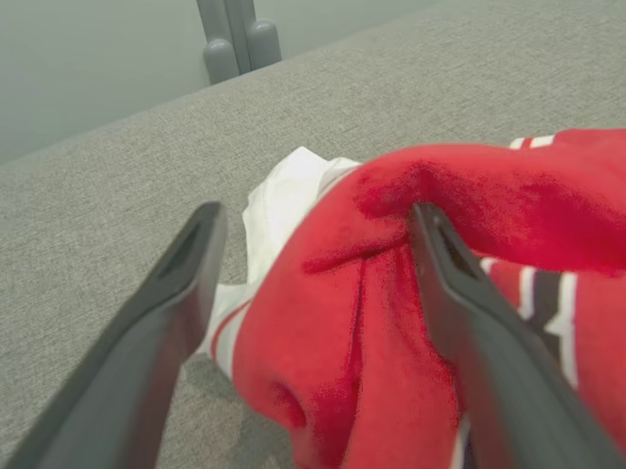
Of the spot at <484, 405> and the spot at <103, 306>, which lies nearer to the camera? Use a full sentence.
Of the spot at <484, 405> and the spot at <103, 306>, the camera is closer to the spot at <484, 405>.
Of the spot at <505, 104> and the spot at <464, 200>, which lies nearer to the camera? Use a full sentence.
Of the spot at <505, 104> and the spot at <464, 200>, the camera is closer to the spot at <464, 200>.
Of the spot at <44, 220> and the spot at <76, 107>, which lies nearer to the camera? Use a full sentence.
Of the spot at <44, 220> and the spot at <76, 107>, the camera is closer to the spot at <44, 220>.
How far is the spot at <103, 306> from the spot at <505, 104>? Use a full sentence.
Going straight from the spot at <103, 306> to the spot at <505, 104> covers 22.3 cm.
